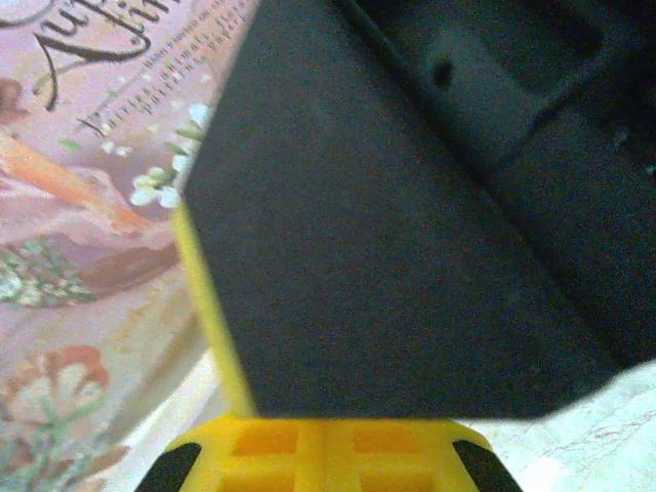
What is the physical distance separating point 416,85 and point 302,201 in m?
0.020

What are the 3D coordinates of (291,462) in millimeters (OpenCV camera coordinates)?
(-5, 32, 59)

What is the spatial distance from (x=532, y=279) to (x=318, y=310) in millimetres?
24

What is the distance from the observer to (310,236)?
44 mm

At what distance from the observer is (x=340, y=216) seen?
0.137 ft

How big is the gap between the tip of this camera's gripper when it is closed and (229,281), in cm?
5.4

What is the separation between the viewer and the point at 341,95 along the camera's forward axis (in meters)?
0.043

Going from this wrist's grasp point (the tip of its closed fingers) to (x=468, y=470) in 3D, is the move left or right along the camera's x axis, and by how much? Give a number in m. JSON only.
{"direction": "right", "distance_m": 0.020}

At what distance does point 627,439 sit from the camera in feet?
0.553

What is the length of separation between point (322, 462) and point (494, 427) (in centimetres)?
13.5

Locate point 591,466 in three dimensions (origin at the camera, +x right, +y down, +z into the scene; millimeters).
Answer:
(110, 90, 162)

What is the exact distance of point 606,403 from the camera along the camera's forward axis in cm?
17.4

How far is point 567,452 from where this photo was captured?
16.4 cm

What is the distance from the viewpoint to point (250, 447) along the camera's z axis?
0.072 metres

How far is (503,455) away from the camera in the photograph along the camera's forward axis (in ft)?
0.528

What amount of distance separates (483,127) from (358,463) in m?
0.049

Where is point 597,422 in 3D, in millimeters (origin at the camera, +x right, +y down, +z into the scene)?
(117, 75, 170)

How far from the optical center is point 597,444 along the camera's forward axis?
6.54 inches

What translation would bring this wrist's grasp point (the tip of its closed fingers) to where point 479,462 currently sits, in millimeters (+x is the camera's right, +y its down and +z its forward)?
(22, -4, -35)

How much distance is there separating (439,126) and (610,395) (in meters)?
0.189
